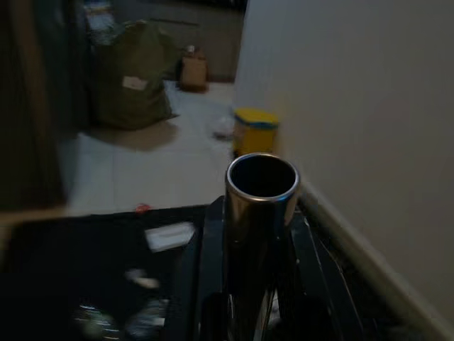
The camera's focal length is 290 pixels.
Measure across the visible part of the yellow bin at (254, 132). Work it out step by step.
True size ≈ 21.8 cm
Edge pixels: (233, 132), (277, 132)
Size in pixels = 277 − 233 = 44 px
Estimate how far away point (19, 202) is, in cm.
89.8
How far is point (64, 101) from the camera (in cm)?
95.4
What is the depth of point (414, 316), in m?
0.79
